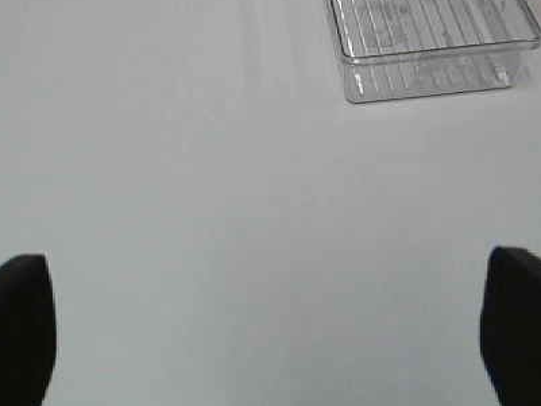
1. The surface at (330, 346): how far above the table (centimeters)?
about 0.0 cm
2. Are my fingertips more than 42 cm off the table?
no
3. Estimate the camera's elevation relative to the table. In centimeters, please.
about 35.5 cm
